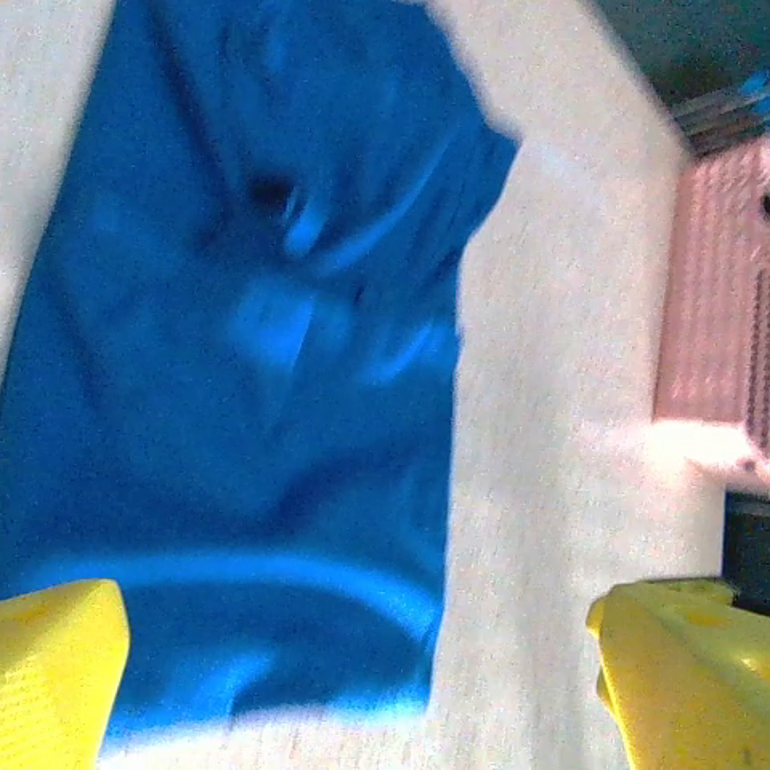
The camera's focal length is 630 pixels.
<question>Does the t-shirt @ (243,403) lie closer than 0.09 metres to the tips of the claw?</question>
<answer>no</answer>
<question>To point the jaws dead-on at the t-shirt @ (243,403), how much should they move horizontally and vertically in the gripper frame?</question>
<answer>0.051 metres left; 0.056 metres down</answer>
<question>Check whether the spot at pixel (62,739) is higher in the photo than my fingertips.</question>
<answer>no</answer>
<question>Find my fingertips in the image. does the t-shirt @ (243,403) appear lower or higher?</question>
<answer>higher</answer>
